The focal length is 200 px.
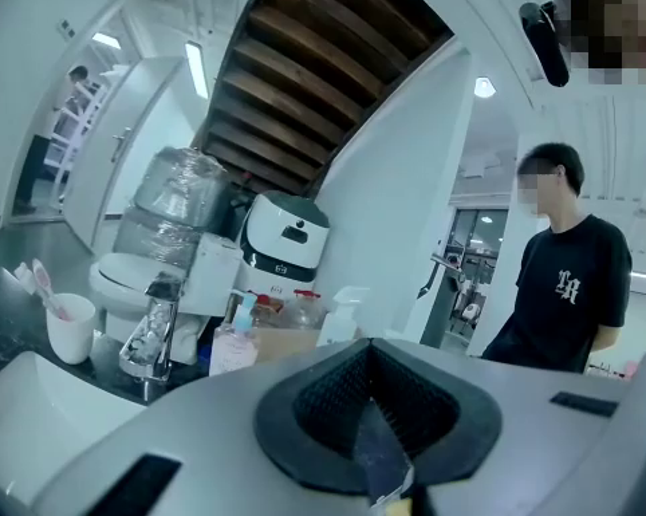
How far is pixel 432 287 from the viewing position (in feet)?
3.884

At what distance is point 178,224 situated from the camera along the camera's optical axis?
113.0 centimetres

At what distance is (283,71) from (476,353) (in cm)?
247.1

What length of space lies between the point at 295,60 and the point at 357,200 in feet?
4.072

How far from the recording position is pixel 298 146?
5.878 ft

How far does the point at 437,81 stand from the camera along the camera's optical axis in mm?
953

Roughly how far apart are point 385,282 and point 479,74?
1558mm

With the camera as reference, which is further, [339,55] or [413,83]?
[413,83]

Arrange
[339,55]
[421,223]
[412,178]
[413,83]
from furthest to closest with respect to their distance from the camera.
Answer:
[413,83] → [339,55] → [412,178] → [421,223]

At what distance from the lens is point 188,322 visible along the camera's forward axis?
3.017ft

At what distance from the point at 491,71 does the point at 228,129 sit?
2286 mm

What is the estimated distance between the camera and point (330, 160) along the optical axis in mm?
1900

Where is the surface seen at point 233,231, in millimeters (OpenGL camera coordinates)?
(-872, 248, -1944)

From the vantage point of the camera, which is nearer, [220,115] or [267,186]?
[220,115]

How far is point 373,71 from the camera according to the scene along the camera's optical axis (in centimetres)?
116.5

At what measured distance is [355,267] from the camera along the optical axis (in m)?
1.168

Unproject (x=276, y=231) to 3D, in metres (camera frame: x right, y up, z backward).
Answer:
(-0.282, 0.159, -1.231)

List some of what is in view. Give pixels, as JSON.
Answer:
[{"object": "person", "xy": [566, 280]}]
